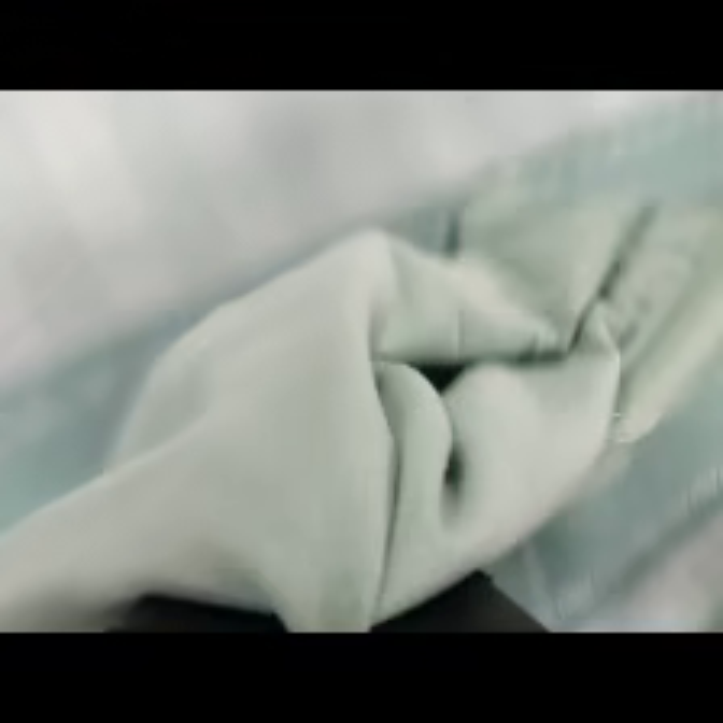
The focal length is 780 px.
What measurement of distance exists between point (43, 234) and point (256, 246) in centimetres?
12.2

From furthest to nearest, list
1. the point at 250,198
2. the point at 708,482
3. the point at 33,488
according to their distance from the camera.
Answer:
the point at 708,482
the point at 250,198
the point at 33,488

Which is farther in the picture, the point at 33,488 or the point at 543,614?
the point at 543,614

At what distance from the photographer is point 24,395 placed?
40.7 cm

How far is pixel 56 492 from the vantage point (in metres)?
0.402

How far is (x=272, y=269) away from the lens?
1.552ft

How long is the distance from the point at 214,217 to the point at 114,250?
0.208ft

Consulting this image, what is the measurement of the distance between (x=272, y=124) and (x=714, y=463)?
0.399m

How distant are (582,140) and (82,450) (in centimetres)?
43.6

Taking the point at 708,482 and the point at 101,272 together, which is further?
the point at 708,482

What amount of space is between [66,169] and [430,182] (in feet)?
0.784

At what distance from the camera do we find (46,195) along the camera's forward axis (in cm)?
42.5

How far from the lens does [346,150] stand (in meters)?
0.510

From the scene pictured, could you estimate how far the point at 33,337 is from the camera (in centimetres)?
41.3

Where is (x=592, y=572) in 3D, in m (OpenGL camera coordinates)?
(0.166, -0.130, -0.505)

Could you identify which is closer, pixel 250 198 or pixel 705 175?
pixel 250 198

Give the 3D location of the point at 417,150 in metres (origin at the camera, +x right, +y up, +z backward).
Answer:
(0.056, 0.154, -0.533)

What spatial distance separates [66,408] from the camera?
16.28 inches

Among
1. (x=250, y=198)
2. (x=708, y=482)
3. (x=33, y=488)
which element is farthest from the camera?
(x=708, y=482)

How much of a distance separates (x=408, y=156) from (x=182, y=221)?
16.8 centimetres

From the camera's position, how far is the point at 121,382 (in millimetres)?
427

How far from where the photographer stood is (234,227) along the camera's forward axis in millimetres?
469

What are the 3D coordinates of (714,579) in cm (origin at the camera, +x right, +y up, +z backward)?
(26.5, -14.4, -54.4)
